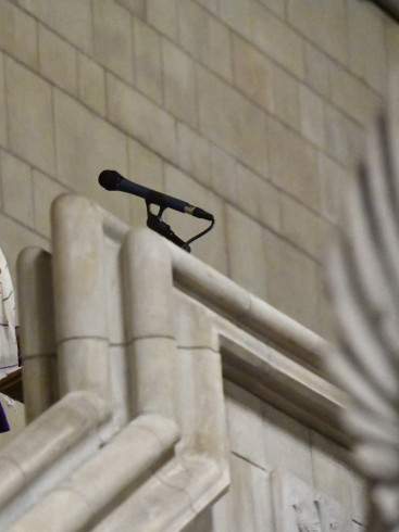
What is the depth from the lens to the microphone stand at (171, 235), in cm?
794.4
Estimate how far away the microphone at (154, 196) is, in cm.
795.8
